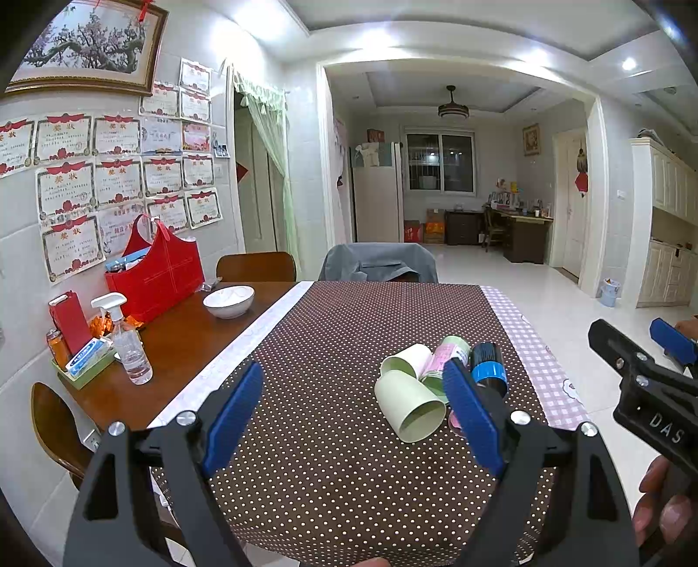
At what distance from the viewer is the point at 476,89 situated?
2.820 m

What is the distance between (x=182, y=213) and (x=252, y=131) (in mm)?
1502

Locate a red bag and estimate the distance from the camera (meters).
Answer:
(155, 275), 0.784 meters

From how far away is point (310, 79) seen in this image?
2.035 meters

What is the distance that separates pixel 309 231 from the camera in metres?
2.581

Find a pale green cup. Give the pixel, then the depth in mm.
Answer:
[408, 412], 318 mm

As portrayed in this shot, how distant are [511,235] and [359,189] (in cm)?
245.5

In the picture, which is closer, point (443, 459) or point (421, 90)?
point (443, 459)

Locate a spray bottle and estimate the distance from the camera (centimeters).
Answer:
(129, 349), 43.6 centimeters

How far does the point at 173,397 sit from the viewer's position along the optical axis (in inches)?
16.78

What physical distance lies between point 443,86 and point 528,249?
2794 millimetres

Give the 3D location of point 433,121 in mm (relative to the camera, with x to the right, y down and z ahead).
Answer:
(1579, -3281, 4246)

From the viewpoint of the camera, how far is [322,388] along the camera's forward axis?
0.471m

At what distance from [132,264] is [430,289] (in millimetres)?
1043

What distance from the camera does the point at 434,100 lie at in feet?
11.795

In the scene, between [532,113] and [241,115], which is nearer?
[241,115]

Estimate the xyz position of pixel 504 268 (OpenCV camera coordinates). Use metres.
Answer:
(2.145, -0.339, 3.319)

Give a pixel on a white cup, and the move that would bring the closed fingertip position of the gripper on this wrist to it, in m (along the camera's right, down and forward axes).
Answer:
[406, 360], offset (0.091, 0.078, 0.298)

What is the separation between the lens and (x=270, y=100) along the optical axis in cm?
180.0

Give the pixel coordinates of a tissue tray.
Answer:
[83,362]

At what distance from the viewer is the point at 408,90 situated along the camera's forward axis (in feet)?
10.511

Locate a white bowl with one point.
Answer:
(229, 301)

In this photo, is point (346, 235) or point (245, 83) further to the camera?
point (346, 235)
